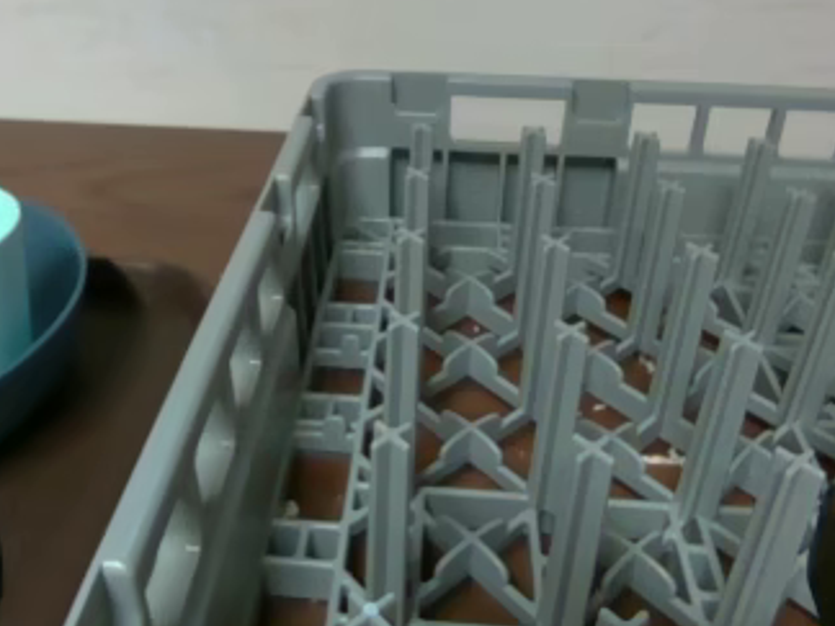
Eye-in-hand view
### Which side of the pegged grey rack near <563, 343> would you tap to send it toward the middle of the picture, left or right?
right

### Which way should the camera pan to push the pegged grey rack near <563, 343> out of the frame as quickly as possible: left or right?
left

